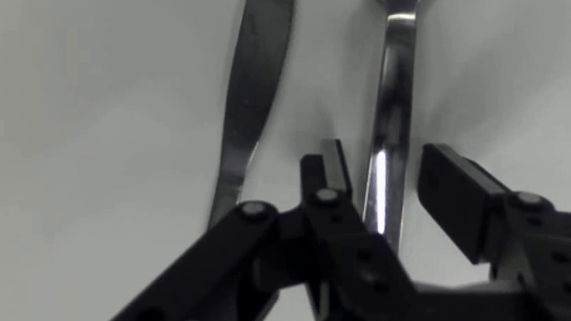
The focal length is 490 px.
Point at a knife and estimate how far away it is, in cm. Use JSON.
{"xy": [262, 43], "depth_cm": 16.6}
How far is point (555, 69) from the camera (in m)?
0.157
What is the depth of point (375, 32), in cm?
16.2
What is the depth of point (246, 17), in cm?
16.5
